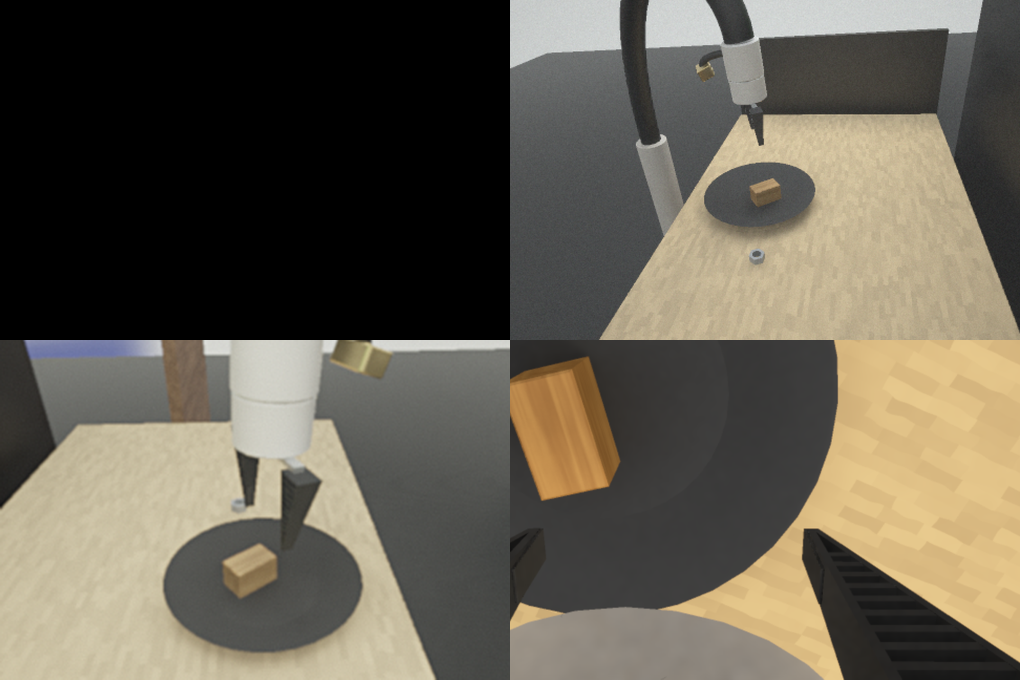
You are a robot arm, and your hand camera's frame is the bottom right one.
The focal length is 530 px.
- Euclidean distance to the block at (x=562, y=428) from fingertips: 10.6 cm
